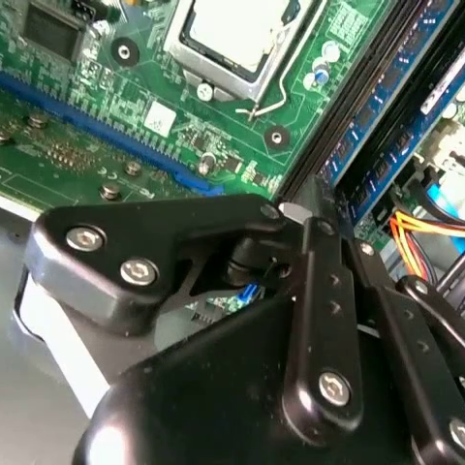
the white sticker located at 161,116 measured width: 1cm
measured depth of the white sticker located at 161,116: 18cm
